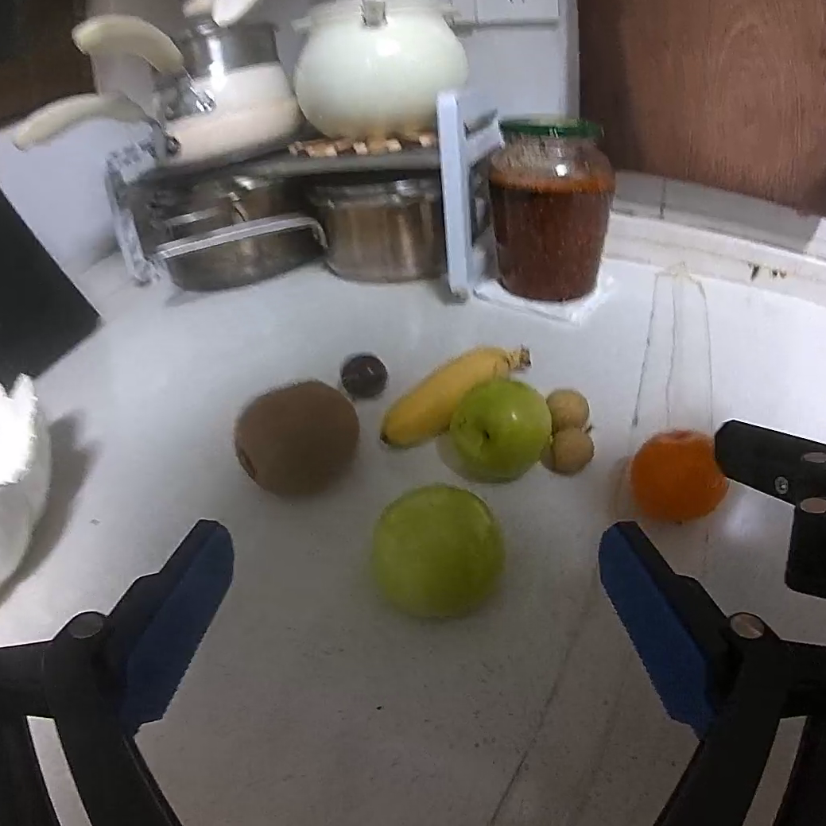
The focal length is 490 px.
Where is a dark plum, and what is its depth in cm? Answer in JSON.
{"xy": [364, 376], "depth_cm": 29.0}
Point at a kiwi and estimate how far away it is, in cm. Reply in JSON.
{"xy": [296, 437], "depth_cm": 21.6}
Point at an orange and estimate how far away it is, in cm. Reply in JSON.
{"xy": [676, 475], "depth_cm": 18.5}
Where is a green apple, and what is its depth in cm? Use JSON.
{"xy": [438, 551], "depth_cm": 16.4}
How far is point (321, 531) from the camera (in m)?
0.221
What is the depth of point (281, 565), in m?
0.205
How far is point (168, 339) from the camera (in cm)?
39.5
